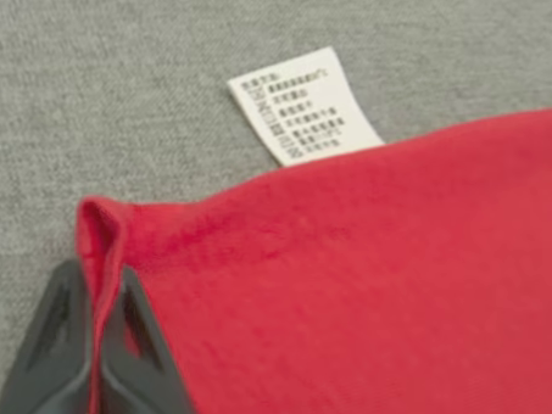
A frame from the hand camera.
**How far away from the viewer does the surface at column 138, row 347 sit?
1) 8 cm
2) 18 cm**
1

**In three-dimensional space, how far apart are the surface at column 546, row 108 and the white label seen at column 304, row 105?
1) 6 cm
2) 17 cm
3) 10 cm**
1

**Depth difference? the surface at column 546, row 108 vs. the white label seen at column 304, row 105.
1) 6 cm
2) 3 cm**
2

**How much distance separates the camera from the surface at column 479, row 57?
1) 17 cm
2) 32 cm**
1

